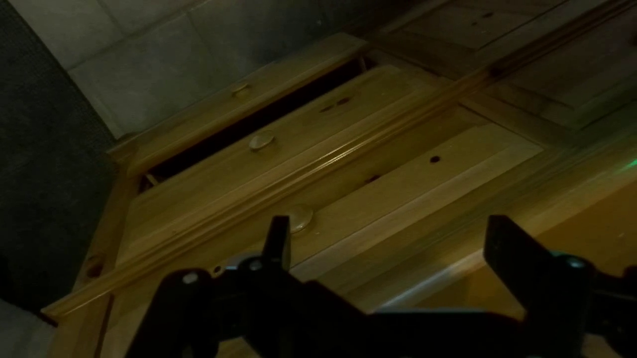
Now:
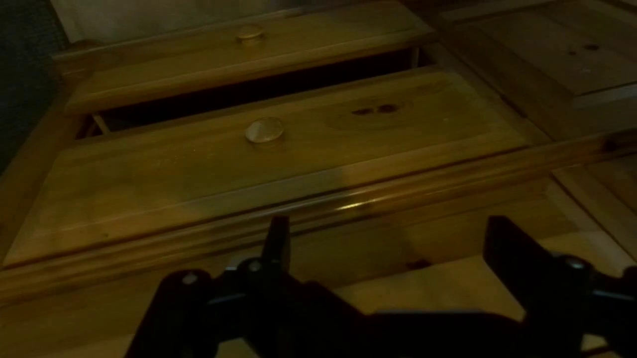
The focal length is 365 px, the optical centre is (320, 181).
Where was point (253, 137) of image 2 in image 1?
[254, 145]
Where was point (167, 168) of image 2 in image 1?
[204, 184]
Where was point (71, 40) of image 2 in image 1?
[117, 137]
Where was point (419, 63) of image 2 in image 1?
[367, 68]
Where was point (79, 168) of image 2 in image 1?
[146, 204]
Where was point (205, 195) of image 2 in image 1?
[231, 189]
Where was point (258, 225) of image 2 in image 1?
[269, 194]
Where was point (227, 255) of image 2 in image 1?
[254, 218]
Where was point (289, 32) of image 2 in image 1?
[268, 77]
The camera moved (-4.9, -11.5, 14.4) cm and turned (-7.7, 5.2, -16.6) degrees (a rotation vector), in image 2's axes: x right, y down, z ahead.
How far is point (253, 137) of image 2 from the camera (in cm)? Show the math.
Same point in image 1: (254, 145)
Lens distortion: small
Corrected for the turn = (254, 145) rotated by (7.7, -5.2, 16.6) degrees = (238, 71)
Parallax in y = 71 - 137 = -66 px
Pixels from centre = 71 - 181 = -110 px
Depth = (focal length × move down - pixels from centre × move ahead) / parallax = (365 × (-11.5) - (-110) × 14.4) / (-66) = (-4197.5 - (-1584)) / (-66) = -2613.5 / (-66) = 39.6 cm
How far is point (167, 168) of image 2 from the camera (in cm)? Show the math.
Same point in image 1: (204, 184)
Lens distortion: small
Corrected for the turn = (204, 184) rotated by (7.7, -5.2, 16.6) degrees = (176, 95)
Parallax in y = 95 - 168 = -73 px
Pixels from centre = 95 - 181 = -86 px
Depth = (focal length × move down - pixels from centre × move ahead) / parallax = (365 × (-11.5) - (-86) × 14.4) / (-73) = (-4197.5 - (-1238.4)) / (-73) = -2959.1 / (-73) = 40.5 cm
